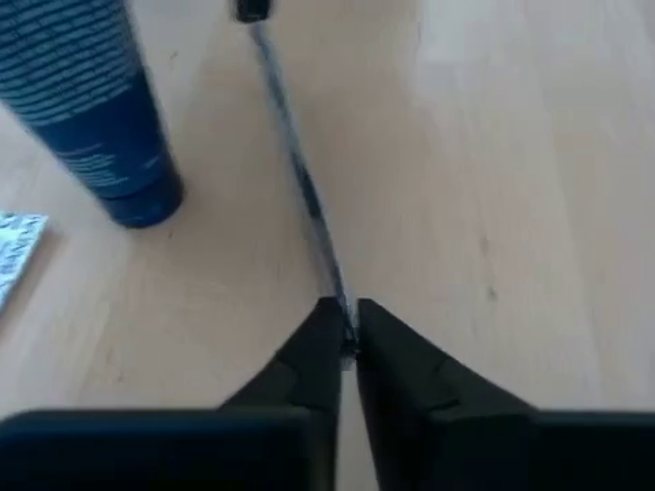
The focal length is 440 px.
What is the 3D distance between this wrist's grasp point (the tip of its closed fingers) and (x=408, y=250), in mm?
41

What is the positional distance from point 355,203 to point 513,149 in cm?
6.2

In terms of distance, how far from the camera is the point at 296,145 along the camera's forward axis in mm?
165

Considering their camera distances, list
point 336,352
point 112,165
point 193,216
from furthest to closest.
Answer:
1. point 193,216
2. point 112,165
3. point 336,352

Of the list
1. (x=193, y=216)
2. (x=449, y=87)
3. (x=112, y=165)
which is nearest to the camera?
(x=112, y=165)

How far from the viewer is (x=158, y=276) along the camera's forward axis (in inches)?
5.42

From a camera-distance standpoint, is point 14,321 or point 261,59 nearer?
point 14,321

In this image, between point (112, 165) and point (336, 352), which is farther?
point (112, 165)

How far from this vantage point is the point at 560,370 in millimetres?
121

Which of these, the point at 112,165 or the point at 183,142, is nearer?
the point at 112,165

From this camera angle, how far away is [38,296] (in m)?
0.14

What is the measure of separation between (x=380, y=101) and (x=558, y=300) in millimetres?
97

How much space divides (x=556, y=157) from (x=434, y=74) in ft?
0.19

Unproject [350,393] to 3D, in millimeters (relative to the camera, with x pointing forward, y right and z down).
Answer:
(119, 6, 40)

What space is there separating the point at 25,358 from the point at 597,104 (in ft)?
0.71

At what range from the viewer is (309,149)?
0.16 metres

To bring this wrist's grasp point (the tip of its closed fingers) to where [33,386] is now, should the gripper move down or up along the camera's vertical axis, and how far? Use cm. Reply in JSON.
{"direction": "down", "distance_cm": 2.2}

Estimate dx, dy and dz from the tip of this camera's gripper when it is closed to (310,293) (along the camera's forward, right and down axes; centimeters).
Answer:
(2.4, -1.1, -0.3)

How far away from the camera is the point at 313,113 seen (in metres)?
0.17

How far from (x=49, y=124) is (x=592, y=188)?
165mm

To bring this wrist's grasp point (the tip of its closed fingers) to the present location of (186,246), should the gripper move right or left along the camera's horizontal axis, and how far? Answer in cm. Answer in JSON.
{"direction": "left", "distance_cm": 5.2}

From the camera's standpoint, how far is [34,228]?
0.14m

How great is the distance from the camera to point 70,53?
0.10 meters

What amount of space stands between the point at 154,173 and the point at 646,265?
0.15 meters

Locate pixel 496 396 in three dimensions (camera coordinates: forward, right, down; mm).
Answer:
(64, 24, 21)

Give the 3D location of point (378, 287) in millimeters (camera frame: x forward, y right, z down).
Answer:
(135, 15, 12)

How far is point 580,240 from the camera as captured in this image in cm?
14.2
